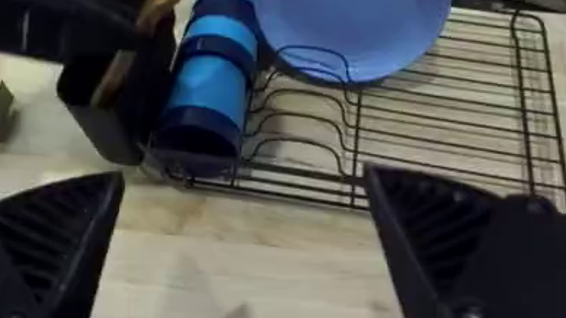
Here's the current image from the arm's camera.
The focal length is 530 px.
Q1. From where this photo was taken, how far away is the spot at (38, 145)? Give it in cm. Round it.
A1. approximately 51 centimetres

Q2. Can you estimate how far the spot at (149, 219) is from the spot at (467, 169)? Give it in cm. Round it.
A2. approximately 30 centimetres

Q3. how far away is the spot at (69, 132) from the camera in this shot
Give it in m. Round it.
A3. approximately 0.52 metres

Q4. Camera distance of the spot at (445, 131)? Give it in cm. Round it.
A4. approximately 55 centimetres

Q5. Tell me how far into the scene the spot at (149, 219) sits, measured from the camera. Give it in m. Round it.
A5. approximately 0.48 metres

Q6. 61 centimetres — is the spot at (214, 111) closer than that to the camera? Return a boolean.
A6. true

